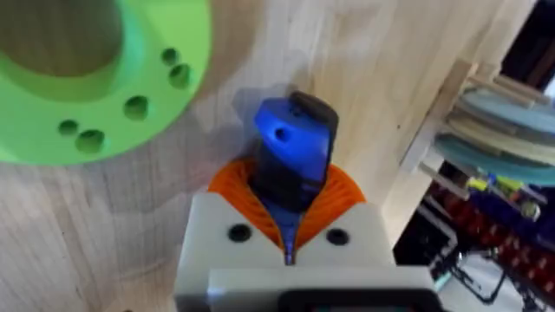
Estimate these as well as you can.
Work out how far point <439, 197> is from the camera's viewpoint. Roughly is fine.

roughly 134 cm

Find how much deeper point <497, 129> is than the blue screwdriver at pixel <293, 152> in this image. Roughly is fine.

roughly 11 cm

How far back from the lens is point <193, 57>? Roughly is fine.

roughly 11 cm

